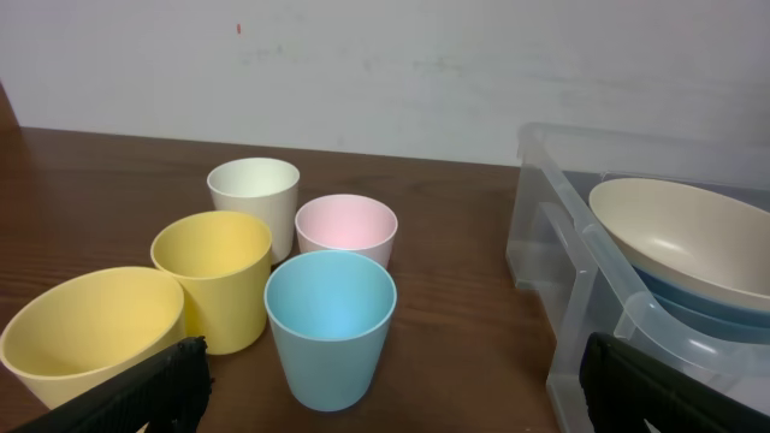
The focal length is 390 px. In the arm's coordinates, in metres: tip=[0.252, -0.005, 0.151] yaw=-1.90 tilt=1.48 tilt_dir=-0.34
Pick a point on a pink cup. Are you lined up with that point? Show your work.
Pink cup: at (343, 221)
Spot straight below the gripper: below the picture
Offset right in the picture ≈ -0.027 m
Offset up in the picture ≈ 0.220 m
Picture right, in the arm's axes = (cos(yaw), sin(yaw)) = (cos(-1.90), sin(-1.90)) = (-0.323, -0.946)
Picture up, in the arm's axes = (-sin(yaw), cos(yaw)) = (0.946, -0.323)
Move = offset right · picture right + offset up · picture up = -0.027 · (-0.323, -0.946) + 0.220 · (0.946, -0.323) = (0.217, -0.046) m
Goal = tip + move = (0.252, -0.005) + (0.217, -0.046) = (0.469, -0.051) m
Distance to move = √(0.217² + (-0.046)²) = 0.222 m
Lined up (within 0.02 m)? 0.222 ≥ 0.02, so no
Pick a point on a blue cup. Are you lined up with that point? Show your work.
Blue cup: at (330, 290)
Spot straight below the gripper: below the picture
Offset right in the picture ≈ -0.028 m
Offset up in the picture ≈ 0.143 m
Picture right, in the arm's axes = (cos(yaw), sin(yaw)) = (cos(-1.90), sin(-1.90)) = (-0.323, -0.946)
Picture up, in the arm's axes = (-sin(yaw), cos(yaw)) = (0.946, -0.323)
Move = offset right · picture right + offset up · picture up = -0.028 · (-0.323, -0.946) + 0.143 · (0.946, -0.323) = (0.144, -0.020) m
Goal = tip + move = (0.252, -0.005) + (0.144, -0.020) = (0.396, -0.025) m
Distance to move = √(0.144² + (-0.020)²) = 0.145 m
Lined up (within 0.02 m)? 0.145 ≥ 0.02, so no
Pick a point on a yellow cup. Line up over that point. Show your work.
Yellow cup: at (209, 248)
Spot straight below the gripper: below the picture
Offset right in the picture ≈ -0.124 m
Offset up in the picture ≈ 0.176 m
Picture right, in the arm's axes = (cos(yaw), sin(yaw)) = (cos(-1.90), sin(-1.90)) = (-0.323, -0.946)
Picture up, in the arm's axes = (-sin(yaw), cos(yaw)) = (0.946, -0.323)
Move = offset right · picture right + offset up · picture up = -0.124 · (-0.323, -0.946) + 0.176 · (0.946, -0.323) = (0.207, 0.060) m
Goal = tip + move = (0.252, -0.005) + (0.207, 0.060) = (0.459, 0.055) m
Distance to move = √(0.207² + 0.060²) = 0.216 m
Lined up to begin with (within 0.02 m)? 0.216 ≥ 0.02, so no
